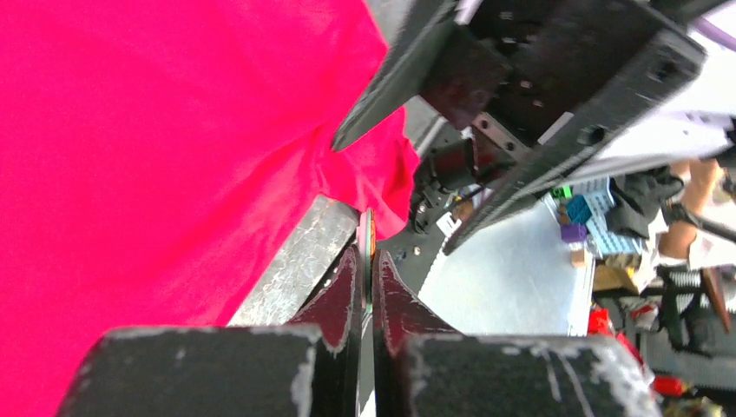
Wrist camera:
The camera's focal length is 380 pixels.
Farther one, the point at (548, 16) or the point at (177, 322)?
The point at (177, 322).

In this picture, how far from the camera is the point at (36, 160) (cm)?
23.7 cm.

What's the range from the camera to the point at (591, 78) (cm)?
17.2 cm.

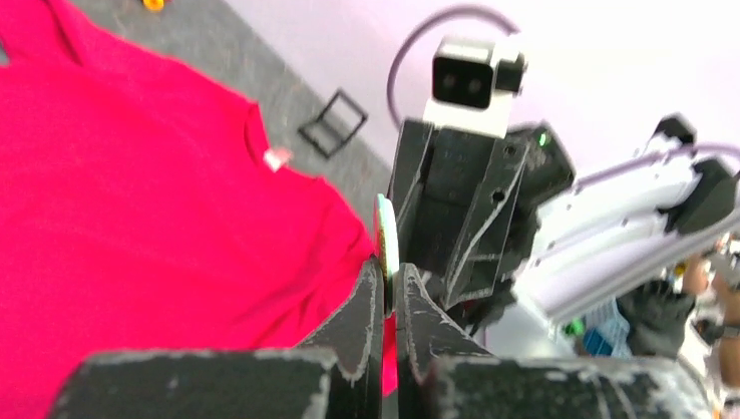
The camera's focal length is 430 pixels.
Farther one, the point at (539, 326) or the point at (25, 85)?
The point at (539, 326).

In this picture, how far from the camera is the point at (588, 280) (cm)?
82.9 cm.

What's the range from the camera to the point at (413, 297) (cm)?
10.7 cm.

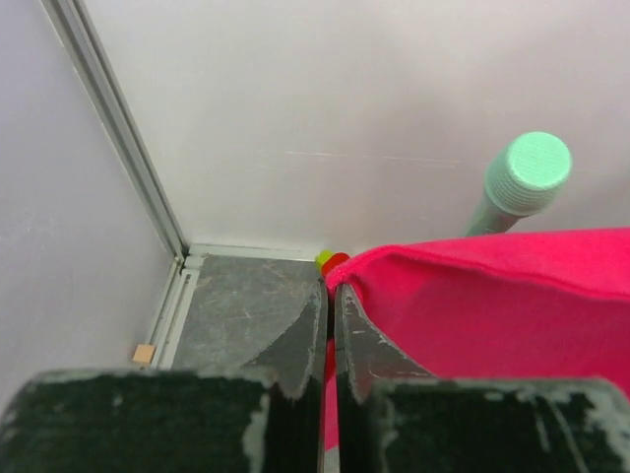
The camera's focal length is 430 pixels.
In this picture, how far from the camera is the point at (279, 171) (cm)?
69.3 cm.

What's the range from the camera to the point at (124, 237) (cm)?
69.5 cm.

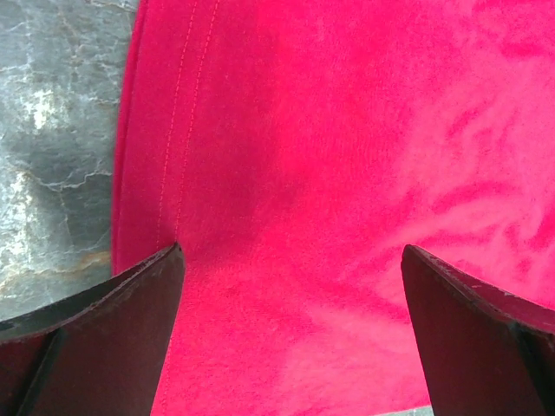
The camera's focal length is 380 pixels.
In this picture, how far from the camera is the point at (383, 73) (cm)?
16.5 cm.

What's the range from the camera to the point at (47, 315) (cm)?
8.5 cm.

